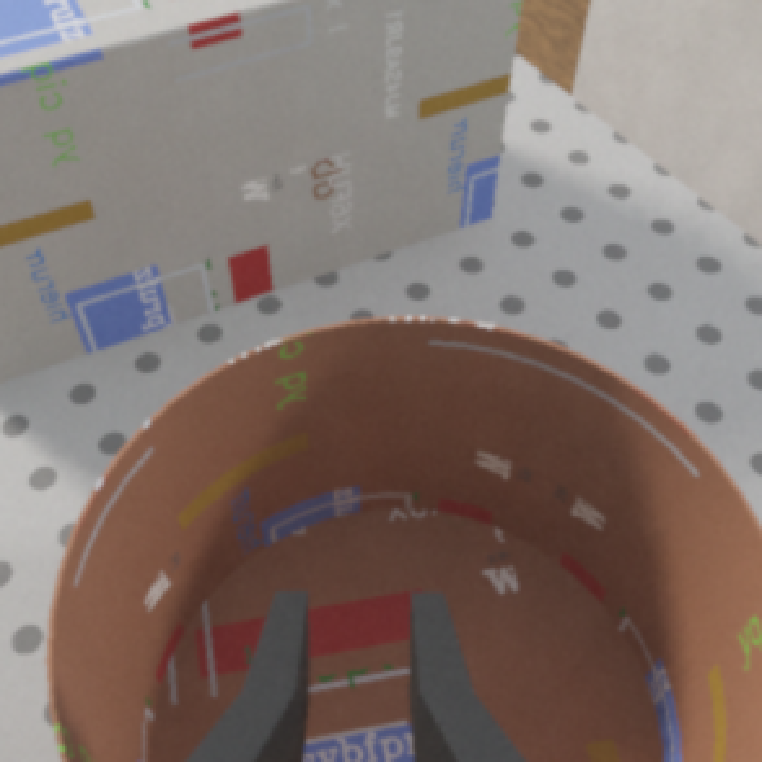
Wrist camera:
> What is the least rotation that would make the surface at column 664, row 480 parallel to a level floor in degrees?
89
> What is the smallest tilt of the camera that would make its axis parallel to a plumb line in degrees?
38
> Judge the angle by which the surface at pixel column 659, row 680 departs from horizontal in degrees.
87
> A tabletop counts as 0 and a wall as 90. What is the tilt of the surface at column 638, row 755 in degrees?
0
